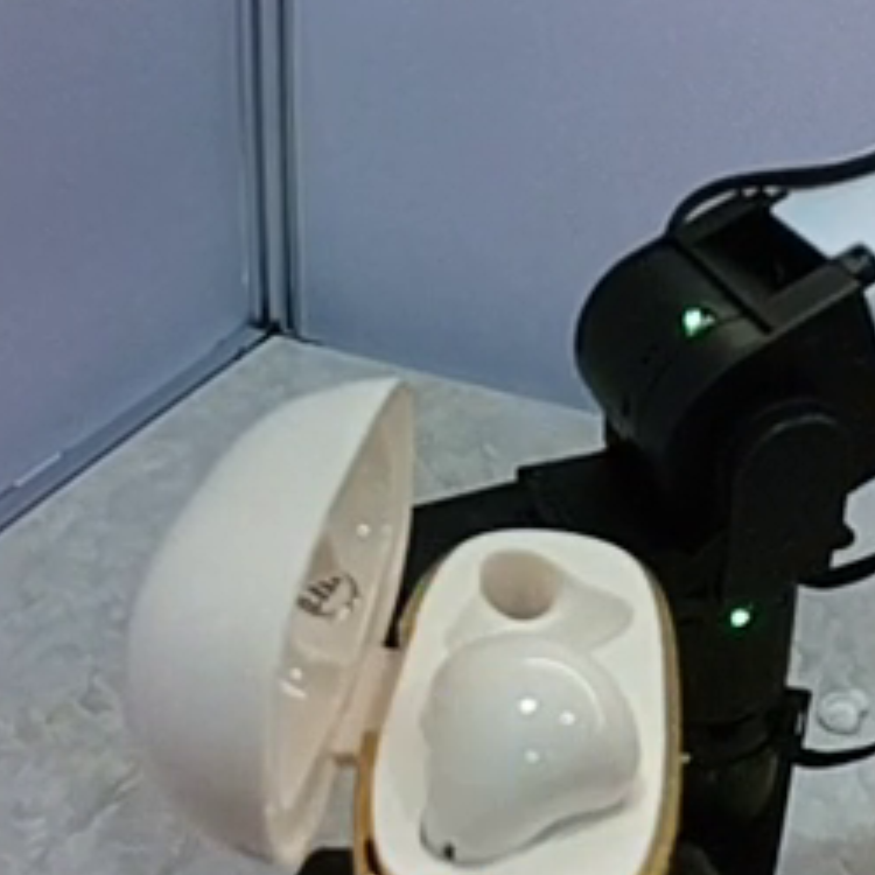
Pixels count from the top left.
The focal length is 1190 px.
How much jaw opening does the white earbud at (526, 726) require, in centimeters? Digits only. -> 1.4
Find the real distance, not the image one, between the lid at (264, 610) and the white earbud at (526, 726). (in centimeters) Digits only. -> 1.9
